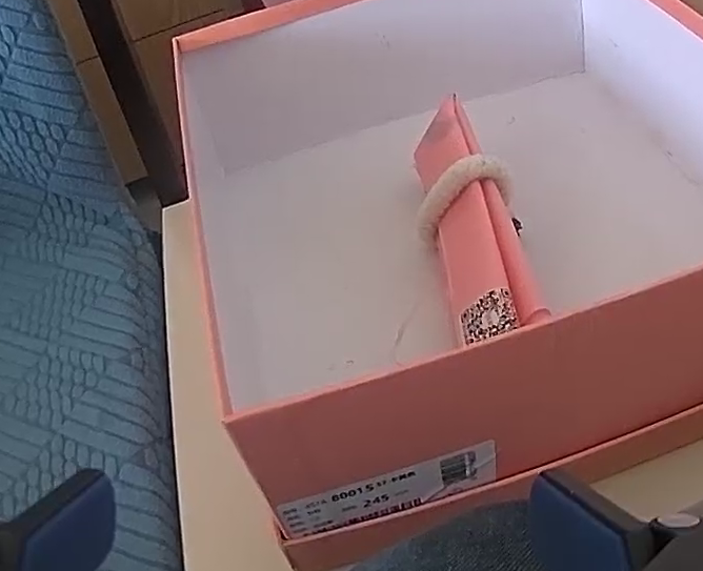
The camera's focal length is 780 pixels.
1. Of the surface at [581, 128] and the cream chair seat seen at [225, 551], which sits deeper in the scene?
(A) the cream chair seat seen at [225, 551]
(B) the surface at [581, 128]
B
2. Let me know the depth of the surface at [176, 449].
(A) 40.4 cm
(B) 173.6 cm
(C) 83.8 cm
A
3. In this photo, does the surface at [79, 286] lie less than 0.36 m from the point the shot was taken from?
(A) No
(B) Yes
A
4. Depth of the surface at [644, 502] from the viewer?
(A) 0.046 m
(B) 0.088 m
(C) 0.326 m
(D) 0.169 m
C
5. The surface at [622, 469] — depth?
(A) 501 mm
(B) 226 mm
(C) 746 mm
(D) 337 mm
D
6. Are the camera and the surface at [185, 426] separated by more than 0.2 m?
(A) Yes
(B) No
A
